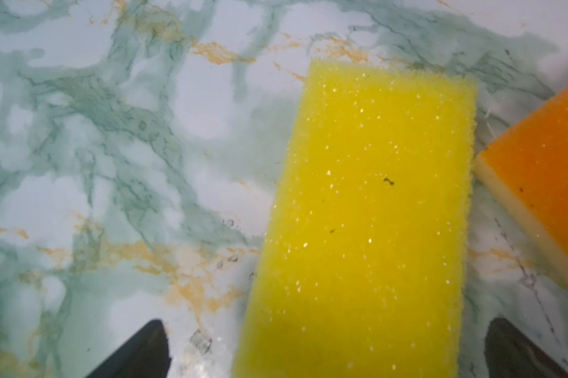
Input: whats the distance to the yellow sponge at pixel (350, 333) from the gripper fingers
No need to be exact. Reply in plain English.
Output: Around 2 cm to the yellow sponge at pixel (350, 333).
